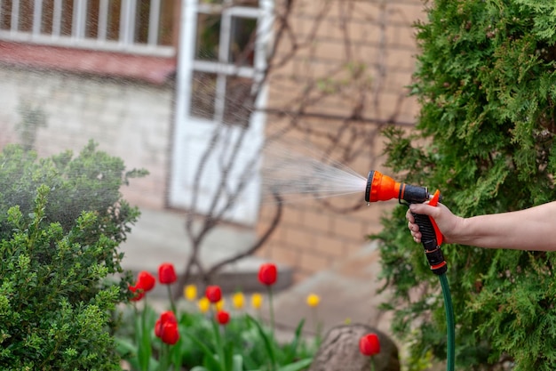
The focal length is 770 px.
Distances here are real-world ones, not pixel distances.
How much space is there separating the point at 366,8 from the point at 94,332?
15.3 ft

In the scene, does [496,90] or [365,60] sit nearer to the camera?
[496,90]

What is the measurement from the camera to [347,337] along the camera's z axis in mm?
3223

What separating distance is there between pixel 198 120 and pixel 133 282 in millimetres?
5207

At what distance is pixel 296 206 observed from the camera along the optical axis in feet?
22.4

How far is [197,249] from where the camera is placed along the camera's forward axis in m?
5.33

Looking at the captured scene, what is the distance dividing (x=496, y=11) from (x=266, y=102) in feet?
15.0

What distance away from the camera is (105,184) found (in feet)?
8.04

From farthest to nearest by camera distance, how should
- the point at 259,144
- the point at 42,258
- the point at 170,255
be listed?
the point at 170,255, the point at 259,144, the point at 42,258

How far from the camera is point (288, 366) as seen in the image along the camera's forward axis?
11.3ft

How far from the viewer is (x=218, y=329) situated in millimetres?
3377

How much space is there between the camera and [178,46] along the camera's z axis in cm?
824

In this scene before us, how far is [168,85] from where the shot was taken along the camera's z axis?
7508mm

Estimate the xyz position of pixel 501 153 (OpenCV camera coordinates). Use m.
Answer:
(0.75, -0.11, 2.61)

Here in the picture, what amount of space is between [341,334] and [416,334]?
1.06ft

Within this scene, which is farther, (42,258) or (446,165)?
(446,165)

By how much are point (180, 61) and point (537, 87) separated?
620 centimetres

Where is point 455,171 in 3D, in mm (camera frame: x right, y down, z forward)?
(612, -49, 2678)

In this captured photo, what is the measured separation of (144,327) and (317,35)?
397 centimetres

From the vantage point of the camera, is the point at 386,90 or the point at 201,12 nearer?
the point at 386,90

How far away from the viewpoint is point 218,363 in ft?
10.9

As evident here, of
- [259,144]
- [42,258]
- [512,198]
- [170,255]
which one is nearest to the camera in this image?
[42,258]

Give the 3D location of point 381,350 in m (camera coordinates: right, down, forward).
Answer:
(0.43, 0.68, 3.21)
